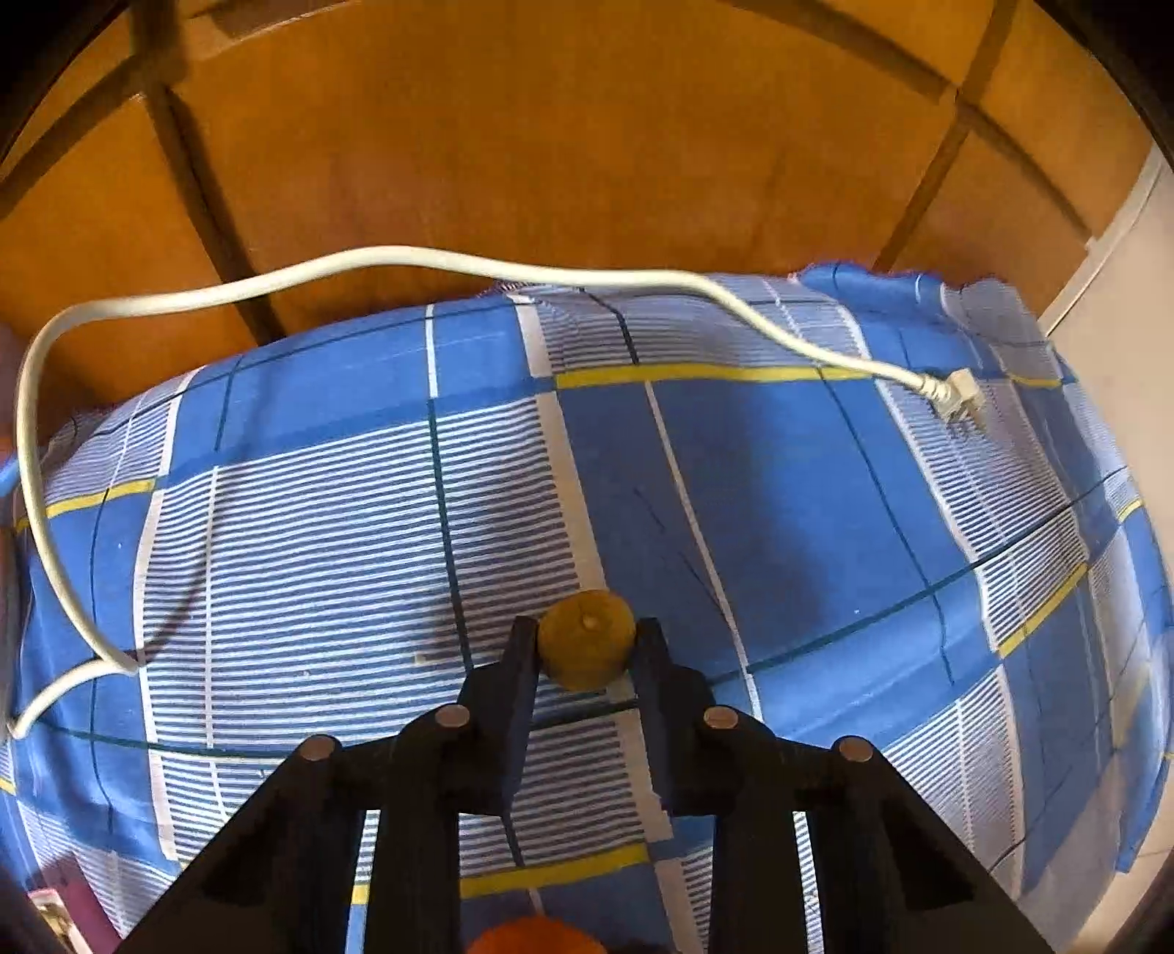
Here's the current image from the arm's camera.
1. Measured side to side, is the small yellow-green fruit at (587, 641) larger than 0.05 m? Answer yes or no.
No.
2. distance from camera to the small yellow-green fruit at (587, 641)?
0.11 m.
